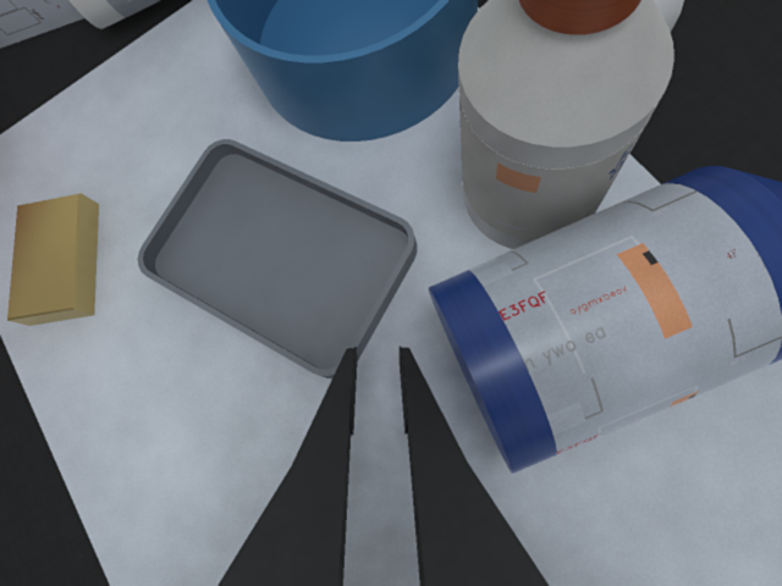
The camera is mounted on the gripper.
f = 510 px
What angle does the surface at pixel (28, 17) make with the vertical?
0 deg
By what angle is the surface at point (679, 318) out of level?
19 deg
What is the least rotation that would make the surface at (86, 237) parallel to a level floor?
90 deg
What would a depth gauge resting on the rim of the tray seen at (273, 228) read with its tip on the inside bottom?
1 centimetre
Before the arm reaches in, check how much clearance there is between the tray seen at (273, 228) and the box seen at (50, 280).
3 centimetres
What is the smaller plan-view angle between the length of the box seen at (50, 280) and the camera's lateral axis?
83 deg
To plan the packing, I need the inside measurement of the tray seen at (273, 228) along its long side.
11 centimetres
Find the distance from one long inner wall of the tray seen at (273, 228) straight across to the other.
7 centimetres
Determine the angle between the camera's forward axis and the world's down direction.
17 deg
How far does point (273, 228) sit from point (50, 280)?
11 centimetres
